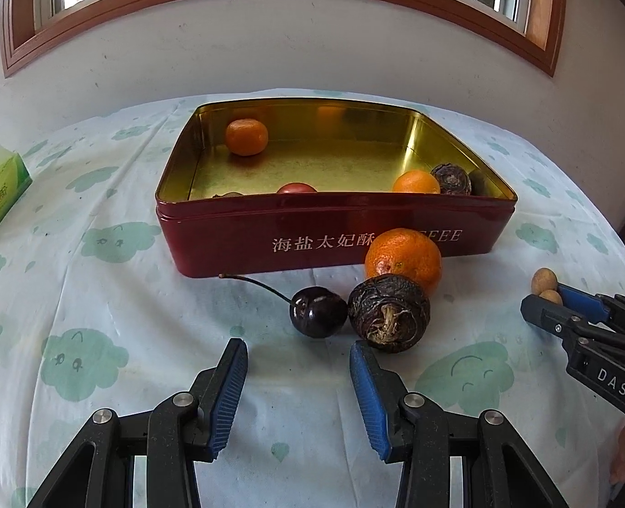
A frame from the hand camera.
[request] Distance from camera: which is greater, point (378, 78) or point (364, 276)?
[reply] point (378, 78)
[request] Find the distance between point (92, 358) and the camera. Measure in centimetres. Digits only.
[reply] 10.7
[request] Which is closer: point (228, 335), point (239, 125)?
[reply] point (228, 335)
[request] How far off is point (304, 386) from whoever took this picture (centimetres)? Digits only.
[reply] 11.5
